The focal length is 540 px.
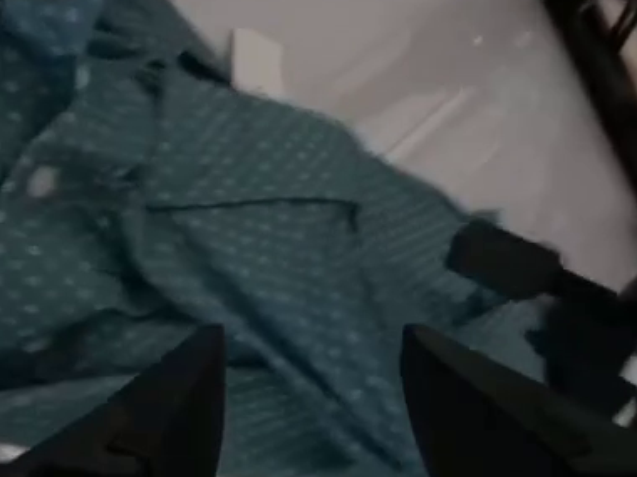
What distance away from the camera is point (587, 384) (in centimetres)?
19.9

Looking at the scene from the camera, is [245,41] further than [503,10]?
No

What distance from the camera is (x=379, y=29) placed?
16.11 inches

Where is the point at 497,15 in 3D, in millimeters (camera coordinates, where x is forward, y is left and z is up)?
(509, -160, 201)

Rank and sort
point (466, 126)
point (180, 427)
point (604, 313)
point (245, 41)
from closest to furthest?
point (180, 427) < point (604, 313) < point (245, 41) < point (466, 126)

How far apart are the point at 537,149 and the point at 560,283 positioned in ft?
1.133

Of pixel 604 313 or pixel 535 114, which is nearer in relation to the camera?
pixel 604 313

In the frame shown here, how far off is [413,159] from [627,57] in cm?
35.4

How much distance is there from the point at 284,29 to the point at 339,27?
50mm

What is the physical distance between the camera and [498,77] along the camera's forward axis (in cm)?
49.6

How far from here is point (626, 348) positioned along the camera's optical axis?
19.5 cm

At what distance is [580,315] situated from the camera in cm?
20.0

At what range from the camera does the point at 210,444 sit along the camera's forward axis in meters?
0.087

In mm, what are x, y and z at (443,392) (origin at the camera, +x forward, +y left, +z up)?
(86, -19, -24)

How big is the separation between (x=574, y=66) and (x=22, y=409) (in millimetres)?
594

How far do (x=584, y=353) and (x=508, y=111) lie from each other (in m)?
0.342

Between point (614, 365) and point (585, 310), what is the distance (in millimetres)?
21

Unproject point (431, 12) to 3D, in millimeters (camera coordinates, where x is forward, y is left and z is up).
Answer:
(450, -90, 182)

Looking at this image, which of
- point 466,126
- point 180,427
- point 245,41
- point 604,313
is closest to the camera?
point 180,427

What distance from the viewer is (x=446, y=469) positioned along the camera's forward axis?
86 mm

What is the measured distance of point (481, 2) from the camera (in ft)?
1.638

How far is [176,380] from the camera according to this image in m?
0.076

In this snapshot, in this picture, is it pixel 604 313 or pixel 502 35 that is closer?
pixel 604 313
